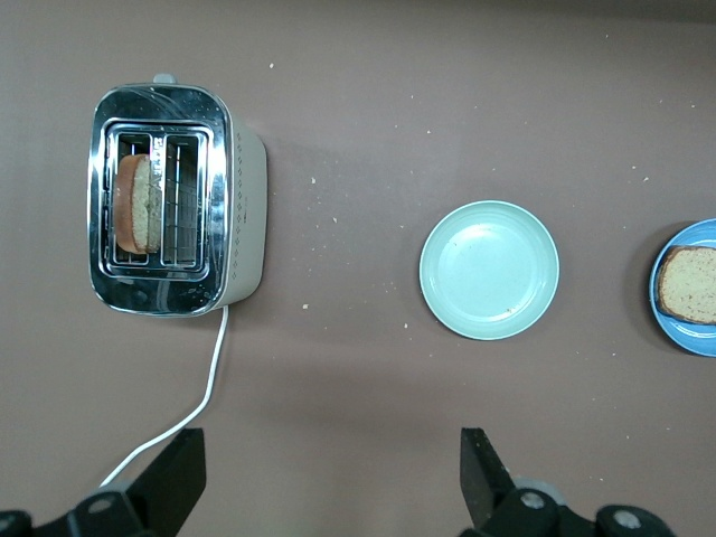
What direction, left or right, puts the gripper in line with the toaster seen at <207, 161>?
left
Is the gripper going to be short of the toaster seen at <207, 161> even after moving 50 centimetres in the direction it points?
no
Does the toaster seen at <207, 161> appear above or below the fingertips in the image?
above
